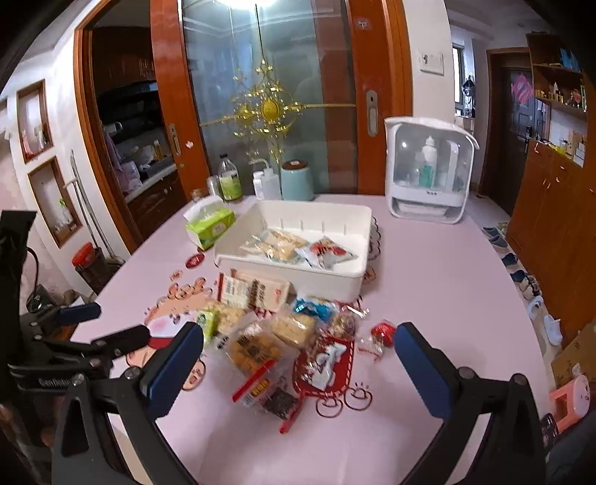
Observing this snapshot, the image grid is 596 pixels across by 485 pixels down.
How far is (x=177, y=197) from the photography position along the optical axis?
172.9cm

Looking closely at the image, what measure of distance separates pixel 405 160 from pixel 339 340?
1.644ft

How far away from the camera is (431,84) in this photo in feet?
1.576

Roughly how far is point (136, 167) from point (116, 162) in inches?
10.76

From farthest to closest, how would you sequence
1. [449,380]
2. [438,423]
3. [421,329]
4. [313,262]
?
1. [313,262]
2. [421,329]
3. [438,423]
4. [449,380]

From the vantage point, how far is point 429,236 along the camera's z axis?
56.6cm

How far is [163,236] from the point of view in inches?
28.33

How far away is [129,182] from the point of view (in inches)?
48.12

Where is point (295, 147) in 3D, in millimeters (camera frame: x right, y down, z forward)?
(-12, -403, 771)

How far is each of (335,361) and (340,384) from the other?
0.040 meters

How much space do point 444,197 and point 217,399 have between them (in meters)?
0.715

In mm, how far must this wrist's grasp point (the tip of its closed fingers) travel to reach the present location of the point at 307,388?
239

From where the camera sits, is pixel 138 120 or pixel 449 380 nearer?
pixel 449 380

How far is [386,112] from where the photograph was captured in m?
0.599

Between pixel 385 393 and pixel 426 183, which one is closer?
pixel 385 393

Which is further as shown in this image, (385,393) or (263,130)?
(263,130)

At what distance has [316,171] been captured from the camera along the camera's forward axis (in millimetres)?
821

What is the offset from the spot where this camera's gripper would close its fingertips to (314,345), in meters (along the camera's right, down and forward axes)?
(0.024, 0.109, 0.225)

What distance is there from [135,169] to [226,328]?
1621 millimetres

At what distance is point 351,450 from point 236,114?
0.985m

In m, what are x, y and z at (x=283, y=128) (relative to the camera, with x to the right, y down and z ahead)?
(-0.055, -0.459, 0.721)

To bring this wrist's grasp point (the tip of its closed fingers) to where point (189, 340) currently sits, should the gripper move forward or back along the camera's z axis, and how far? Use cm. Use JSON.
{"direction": "back", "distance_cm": 3.6}

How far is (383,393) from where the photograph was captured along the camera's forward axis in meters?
0.282

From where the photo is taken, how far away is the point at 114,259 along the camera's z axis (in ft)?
4.360

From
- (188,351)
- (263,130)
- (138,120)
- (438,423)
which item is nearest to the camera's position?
(188,351)

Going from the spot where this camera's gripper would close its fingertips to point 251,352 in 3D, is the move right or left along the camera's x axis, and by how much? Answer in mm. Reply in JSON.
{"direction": "left", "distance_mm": 71}

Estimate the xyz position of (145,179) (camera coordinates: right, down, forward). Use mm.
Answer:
(-1200, -603, 1410)
